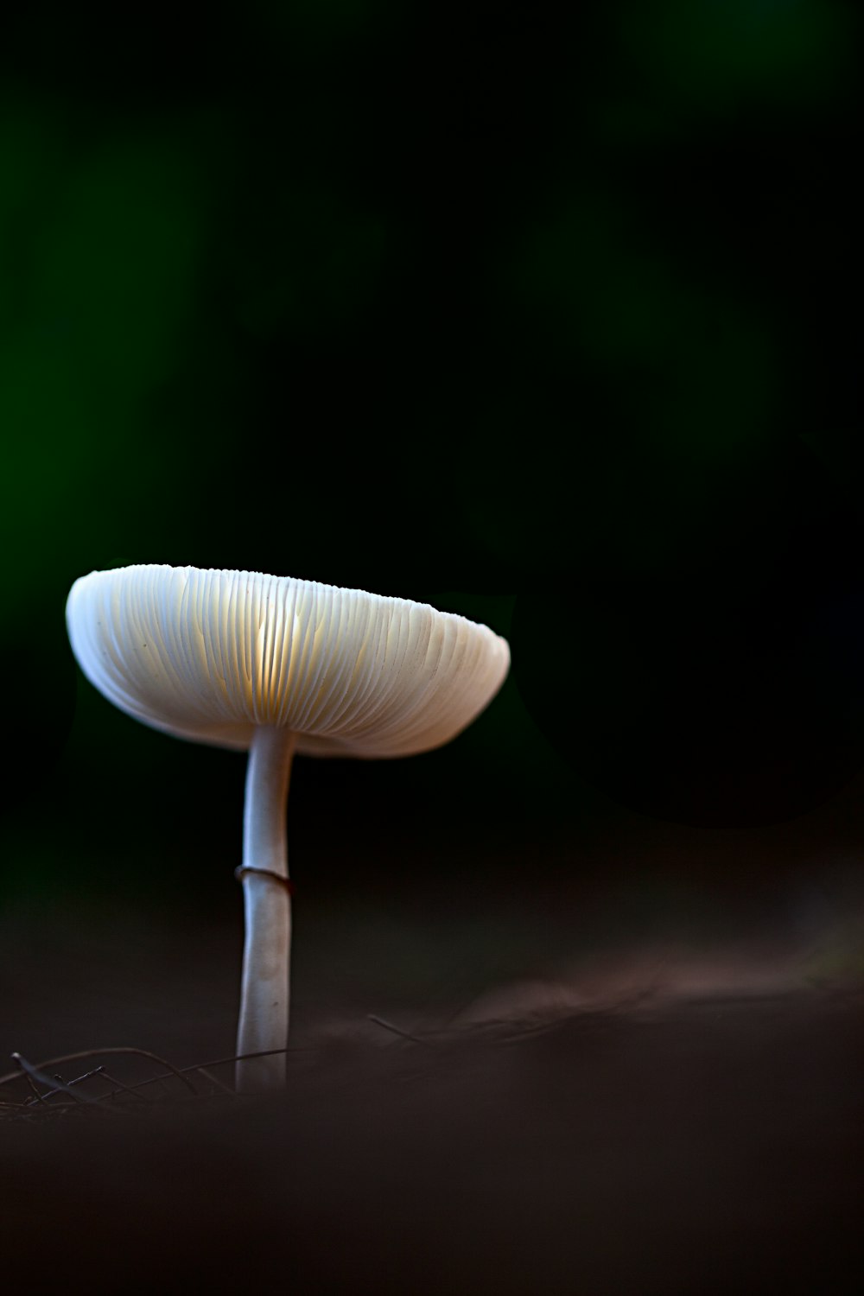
Distance of the mushroom stem from the lens? Measure in millimetres. A rough figure will do. -> Approximately 201 mm.
What gripper opening do I need for the mushroom stem? Measure in millimetres. A rough figure will do. -> About 8 mm across.
Measure longest side of the mushroom stem. Measure in millimetres. A rough figure will do. -> I'd put the mushroom stem at 70 mm.
how wide the mushroom at [276, 712] is? Measure in millimetres. A rough figure will do. -> Approximately 75 mm.
From the camera's point of view, is the thin twig at [54, 1083] or the mushroom at [276, 712] farther away? -> The mushroom is deeper.
